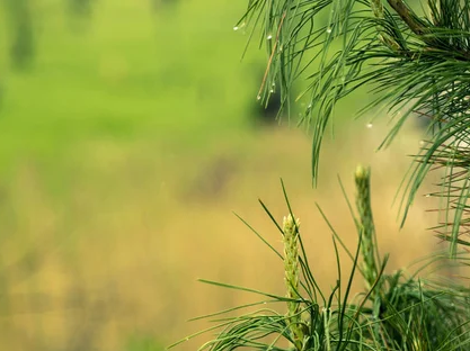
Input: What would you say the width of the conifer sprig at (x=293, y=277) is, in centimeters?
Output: Approx. 1.3 centimeters
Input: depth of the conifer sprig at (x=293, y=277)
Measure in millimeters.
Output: Approx. 987 millimeters
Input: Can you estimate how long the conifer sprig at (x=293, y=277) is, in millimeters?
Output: Approx. 118 millimeters
